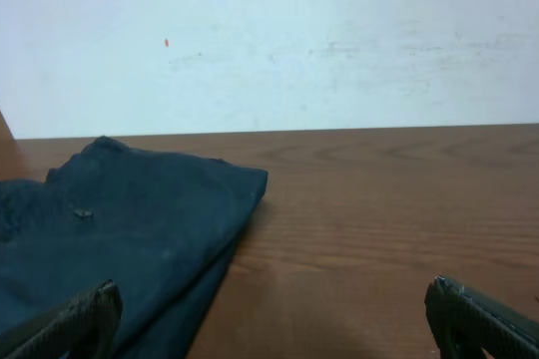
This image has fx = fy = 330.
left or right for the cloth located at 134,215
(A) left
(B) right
(A) left
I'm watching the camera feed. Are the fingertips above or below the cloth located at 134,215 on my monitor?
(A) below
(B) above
(A) below
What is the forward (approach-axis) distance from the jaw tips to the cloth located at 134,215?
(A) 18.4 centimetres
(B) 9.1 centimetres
(A) 18.4 centimetres
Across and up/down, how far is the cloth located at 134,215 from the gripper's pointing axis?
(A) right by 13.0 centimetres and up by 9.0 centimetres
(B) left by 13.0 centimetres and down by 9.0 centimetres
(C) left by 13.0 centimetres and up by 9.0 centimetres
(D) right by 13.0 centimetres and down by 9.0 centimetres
(B) left by 13.0 centimetres and down by 9.0 centimetres
